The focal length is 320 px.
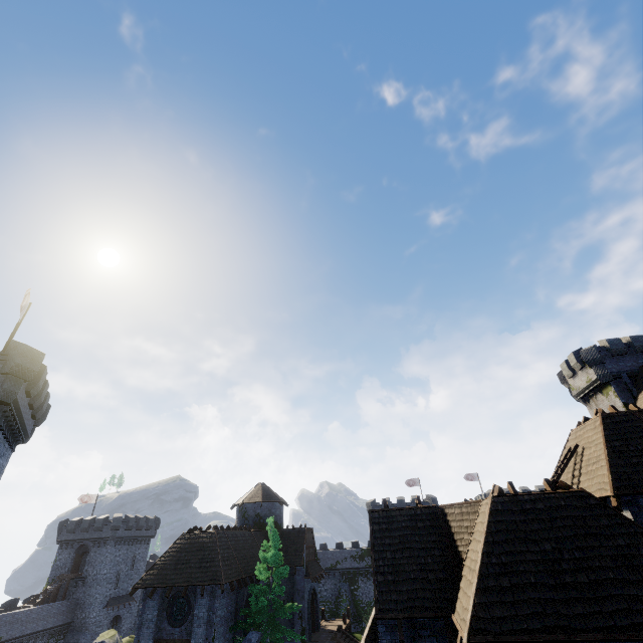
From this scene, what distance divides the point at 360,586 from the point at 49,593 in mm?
45450

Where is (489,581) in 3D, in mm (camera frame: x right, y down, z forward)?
(4740, 7314, 9055)

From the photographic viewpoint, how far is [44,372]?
20.9 m

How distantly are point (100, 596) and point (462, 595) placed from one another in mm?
62325

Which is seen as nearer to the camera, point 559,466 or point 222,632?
point 559,466

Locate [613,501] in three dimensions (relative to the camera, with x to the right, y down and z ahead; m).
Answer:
(10.09, 6.23, 11.11)

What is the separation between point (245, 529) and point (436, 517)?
25532mm

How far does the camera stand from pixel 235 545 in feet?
90.1

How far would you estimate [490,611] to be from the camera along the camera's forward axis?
8.45 m

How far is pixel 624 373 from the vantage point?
32.2 m

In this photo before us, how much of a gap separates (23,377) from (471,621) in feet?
78.1

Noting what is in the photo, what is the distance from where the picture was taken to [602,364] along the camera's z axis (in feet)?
108

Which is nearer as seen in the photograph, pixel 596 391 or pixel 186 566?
pixel 186 566

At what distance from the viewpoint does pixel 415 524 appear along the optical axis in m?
13.3

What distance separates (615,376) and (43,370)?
161ft

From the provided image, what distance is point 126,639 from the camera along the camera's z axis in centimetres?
2917

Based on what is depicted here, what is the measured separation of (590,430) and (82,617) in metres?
68.1

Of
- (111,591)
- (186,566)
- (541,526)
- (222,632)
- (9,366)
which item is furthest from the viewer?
(111,591)

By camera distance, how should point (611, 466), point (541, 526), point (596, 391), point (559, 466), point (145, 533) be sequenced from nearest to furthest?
1. point (541, 526)
2. point (611, 466)
3. point (559, 466)
4. point (596, 391)
5. point (145, 533)

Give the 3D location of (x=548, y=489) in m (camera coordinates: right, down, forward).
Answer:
(7.98, 5.93, 11.32)

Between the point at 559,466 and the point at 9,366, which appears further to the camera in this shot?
the point at 9,366

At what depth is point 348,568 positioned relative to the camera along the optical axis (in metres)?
54.0

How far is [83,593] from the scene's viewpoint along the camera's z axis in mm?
48156
